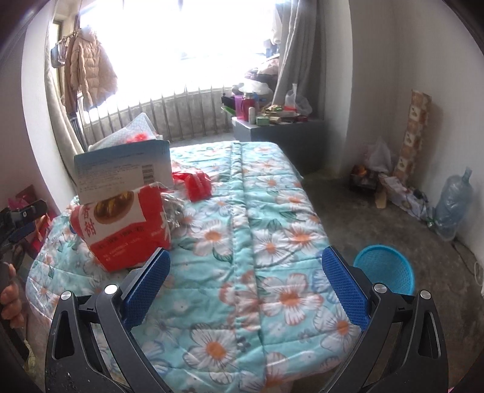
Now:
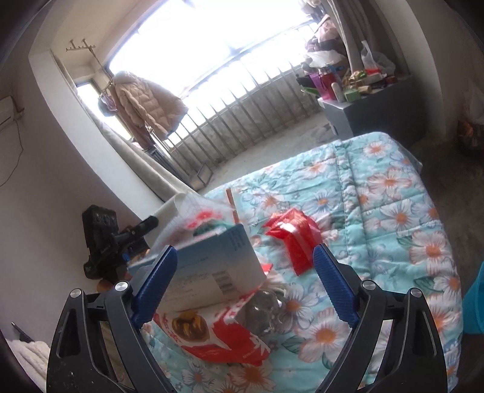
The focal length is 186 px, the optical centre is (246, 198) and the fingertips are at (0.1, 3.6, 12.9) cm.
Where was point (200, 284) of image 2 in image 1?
[130, 172]
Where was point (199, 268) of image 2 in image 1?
[134, 159]
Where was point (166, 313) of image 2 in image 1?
[90, 202]
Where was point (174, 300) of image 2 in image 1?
[103, 188]
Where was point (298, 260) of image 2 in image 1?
[193, 192]
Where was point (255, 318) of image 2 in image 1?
[165, 203]
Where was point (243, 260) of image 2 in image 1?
[164, 163]
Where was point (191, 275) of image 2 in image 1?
[125, 165]
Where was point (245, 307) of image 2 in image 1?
[160, 189]
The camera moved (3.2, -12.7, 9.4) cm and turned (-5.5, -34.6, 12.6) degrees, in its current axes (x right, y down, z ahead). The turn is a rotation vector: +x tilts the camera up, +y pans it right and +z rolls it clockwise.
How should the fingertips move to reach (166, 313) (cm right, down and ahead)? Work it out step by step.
In image 1: (90, 202)
Lens distortion: too large to triangulate
Estimated depth ≈ 18.1 cm
Right of the camera ≈ -9.8 cm
Down from the camera ≈ 14.0 cm
Offset = (right, down, depth) - fingertips = (-9.8, 14.0, 18.1) - (0.1, 3.6, 12.9) = (-9.9, 10.4, 5.2) cm
Between the fingers? no
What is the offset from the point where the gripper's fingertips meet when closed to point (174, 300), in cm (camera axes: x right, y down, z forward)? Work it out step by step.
In image 1: (103, 188)
Lens distortion: too large to triangulate
Estimated depth ≈ 17.6 cm
Right of the camera ≈ -8.2 cm
Down from the camera ≈ 11.5 cm
Offset = (right, down, depth) - fingertips = (-8.2, 11.5, 17.6) - (0.1, 3.6, 12.9) = (-8.3, 7.9, 4.7) cm
Between the fingers? no
